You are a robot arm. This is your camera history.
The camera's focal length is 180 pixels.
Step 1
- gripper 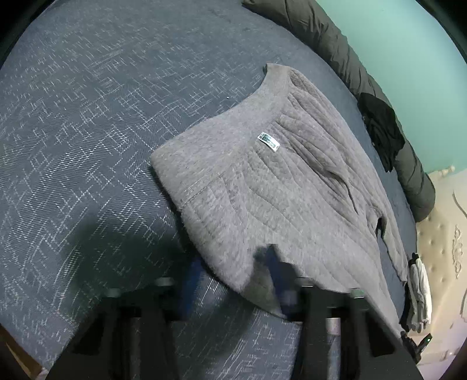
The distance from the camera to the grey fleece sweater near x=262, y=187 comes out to 15 centimetres.
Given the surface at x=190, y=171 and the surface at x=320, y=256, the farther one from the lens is the surface at x=320, y=256.
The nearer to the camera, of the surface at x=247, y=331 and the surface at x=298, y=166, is the surface at x=247, y=331.
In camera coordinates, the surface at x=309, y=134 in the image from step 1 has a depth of 19 centimetres.
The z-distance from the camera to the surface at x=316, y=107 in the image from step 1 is 22 centimetres.
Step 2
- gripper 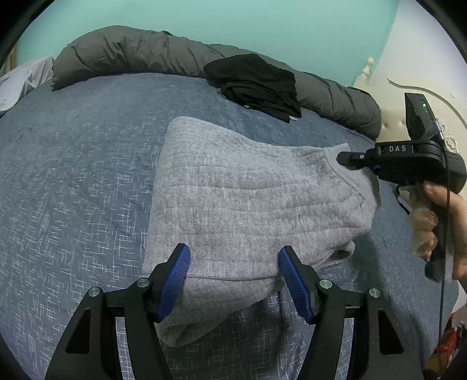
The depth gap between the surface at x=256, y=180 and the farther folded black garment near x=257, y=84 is 35 centimetres.
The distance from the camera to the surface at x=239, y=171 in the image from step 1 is 14 centimetres.
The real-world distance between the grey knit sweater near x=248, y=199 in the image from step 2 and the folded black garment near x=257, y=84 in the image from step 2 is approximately 52 centimetres.
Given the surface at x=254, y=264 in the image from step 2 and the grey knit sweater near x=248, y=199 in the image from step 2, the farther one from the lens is the grey knit sweater near x=248, y=199 in the image from step 2.
